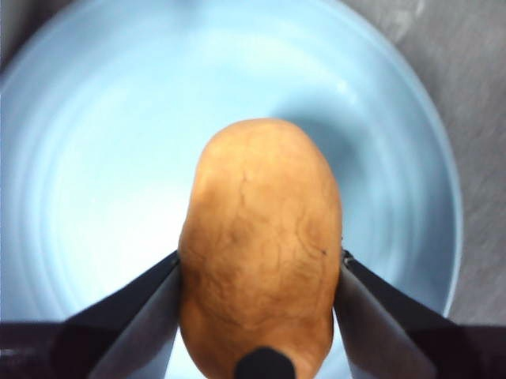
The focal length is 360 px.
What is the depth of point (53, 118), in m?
0.16
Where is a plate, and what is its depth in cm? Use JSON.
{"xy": [116, 95], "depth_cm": 16.2}
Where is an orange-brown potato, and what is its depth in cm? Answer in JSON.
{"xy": [261, 238], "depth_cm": 9.3}
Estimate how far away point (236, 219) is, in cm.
9.5
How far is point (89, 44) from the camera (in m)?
0.15
